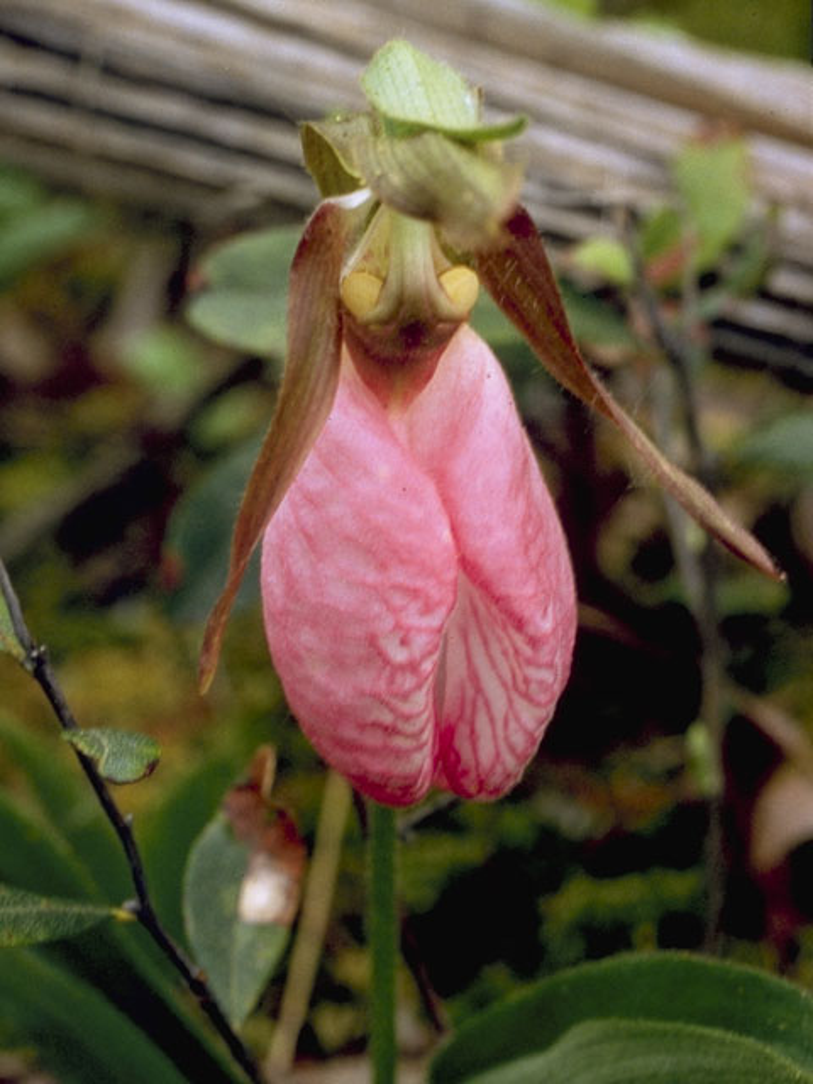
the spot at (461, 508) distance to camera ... 8.9 inches
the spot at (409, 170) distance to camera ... 8.0 inches
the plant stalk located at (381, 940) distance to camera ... 9.9 inches
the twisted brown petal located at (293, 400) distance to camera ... 8.8 inches
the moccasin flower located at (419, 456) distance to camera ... 9.1 inches
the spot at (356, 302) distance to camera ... 9.2 inches
